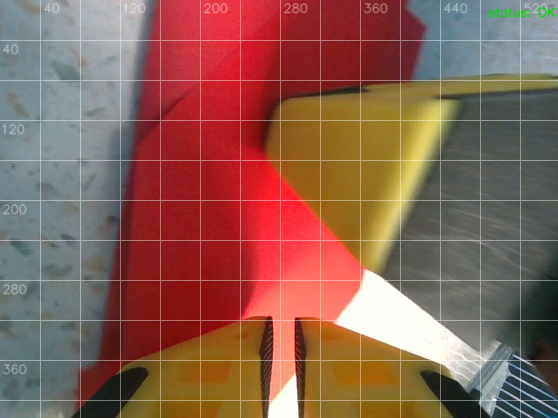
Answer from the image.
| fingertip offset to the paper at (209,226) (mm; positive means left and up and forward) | [18, 32, 3] |
